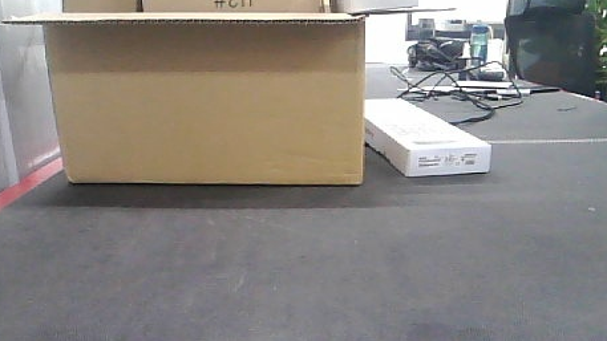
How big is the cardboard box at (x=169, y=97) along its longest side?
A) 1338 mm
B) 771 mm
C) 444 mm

C

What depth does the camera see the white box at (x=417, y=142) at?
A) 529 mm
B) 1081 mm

B

